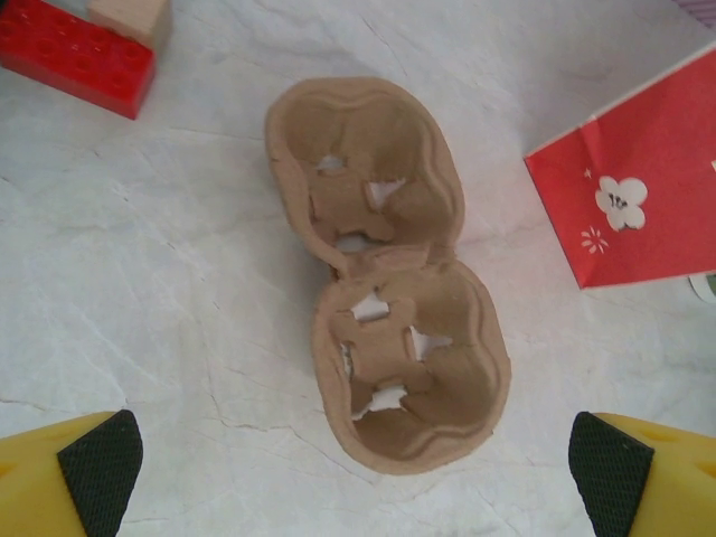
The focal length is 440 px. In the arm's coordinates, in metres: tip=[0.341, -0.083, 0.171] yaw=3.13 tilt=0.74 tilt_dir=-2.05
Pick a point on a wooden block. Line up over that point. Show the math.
Wooden block: pixel (142, 21)
Spot straight below the gripper: (243, 389)
Gap right in the image ≈ -0.060 m
Gap up in the image ≈ 0.177 m
Image right, in the arm's axes = (cos(yaw), sin(yaw)) = (cos(3.13), sin(3.13)) = (-1.000, 0.012)
Image up, in the arm's axes = (-sin(yaw), cos(yaw)) = (-0.012, -1.000)
Move = gap right * image right + gap up * image up = -0.060 * (-1.000, 0.012) + 0.177 * (-0.012, -1.000) = (0.058, -0.178) m
Target = tip + move = (0.341, -0.083) + (0.058, -0.178) = (0.399, -0.261) m
Distance to move = sqrt(0.058^2 + (-0.178)^2) = 0.187 m
Already lined up (within 0.02 m)? 0.187 >= 0.02, so no
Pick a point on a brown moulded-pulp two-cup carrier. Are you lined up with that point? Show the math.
Brown moulded-pulp two-cup carrier: pixel (378, 137)
Spot straight below the gripper: (243, 389)
Gap right in the image ≈ 0.070 m
Gap up in the image ≈ 0.145 m
Image right, in the arm's axes = (cos(yaw), sin(yaw)) = (cos(3.13), sin(3.13)) = (-1.000, 0.012)
Image up, in the arm's axes = (-sin(yaw), cos(yaw)) = (-0.012, -1.000)
Move = gap right * image right + gap up * image up = 0.070 * (-1.000, 0.012) + 0.145 * (-0.012, -1.000) = (-0.072, -0.144) m
Target = tip + move = (0.341, -0.083) + (-0.072, -0.144) = (0.269, -0.227) m
Distance to move = sqrt((-0.072)^2 + (-0.144)^2) = 0.161 m
Lined up (within 0.02 m)? 0.161 >= 0.02, so no
